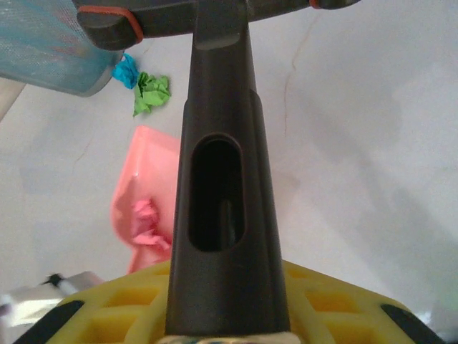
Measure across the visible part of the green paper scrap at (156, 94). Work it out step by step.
Physical size ≈ 5.3 cm
Edge pixels: (134, 94), (170, 95)
Size in pixels = √((170 − 134)² + (95 − 94)²) = 36 px
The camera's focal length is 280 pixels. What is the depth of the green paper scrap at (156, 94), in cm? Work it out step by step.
Distance = focal length × physical size / size in pixels = 280 × 5.3 / 36 = 41.2 cm
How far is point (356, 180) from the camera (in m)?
0.270
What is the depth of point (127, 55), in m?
0.440
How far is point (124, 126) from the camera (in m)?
0.463
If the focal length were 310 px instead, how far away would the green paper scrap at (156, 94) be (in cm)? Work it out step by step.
Distance = focal length × physical size / size in pixels = 310 × 5.3 / 36 = 45.6 cm
